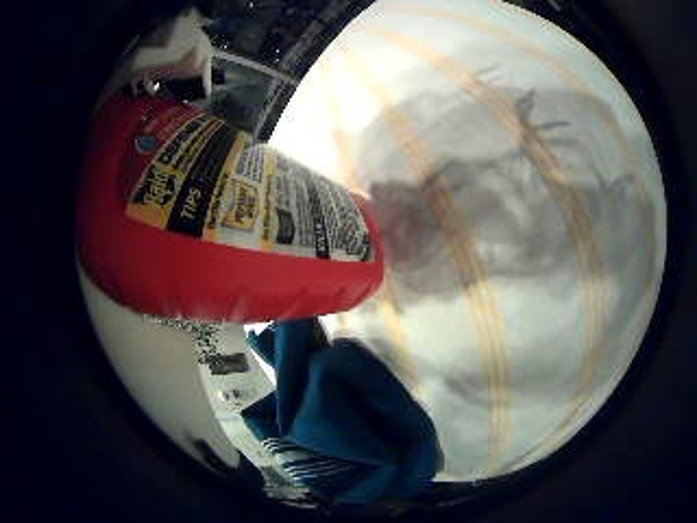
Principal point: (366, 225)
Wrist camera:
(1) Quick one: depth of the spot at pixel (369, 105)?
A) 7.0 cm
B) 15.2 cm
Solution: B
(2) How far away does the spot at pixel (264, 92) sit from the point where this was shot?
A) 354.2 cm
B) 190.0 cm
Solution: B
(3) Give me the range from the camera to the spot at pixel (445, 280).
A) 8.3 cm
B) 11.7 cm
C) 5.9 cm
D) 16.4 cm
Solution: A
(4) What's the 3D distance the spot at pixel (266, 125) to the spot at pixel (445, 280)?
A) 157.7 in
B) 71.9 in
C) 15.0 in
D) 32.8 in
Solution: A
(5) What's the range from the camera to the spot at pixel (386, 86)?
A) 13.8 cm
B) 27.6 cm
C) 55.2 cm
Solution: A
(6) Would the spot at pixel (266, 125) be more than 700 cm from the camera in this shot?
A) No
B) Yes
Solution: A
